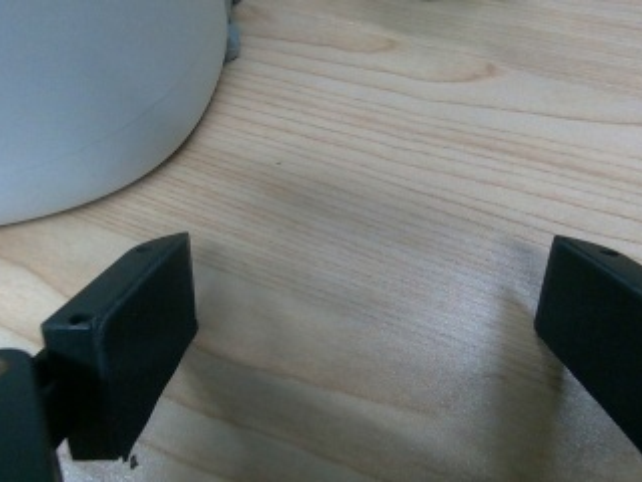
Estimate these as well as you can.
> Tell me the distance between the camera and the spot at pixel x=468, y=205. I need it in mm.
117
> Quick check: how far is the spot at pixel x=169, y=280 from the spot at pixel x=634, y=296, in mm?
75
> How much distance separates the camera from the spot at pixel x=366, y=29, in mm?
150
> Taking 50 millimeters as the threshold, is the spot at pixel x=566, y=336 beyond it from the camera?
yes
> Which is nearer to us in this shot, the spot at pixel x=590, y=81 or the spot at pixel x=634, y=296?
spot at pixel x=634, y=296
> What is the depth value of the spot at pixel x=169, y=280, in mm?
77
> Quick one: depth of the spot at pixel x=43, y=159, in mm?
95
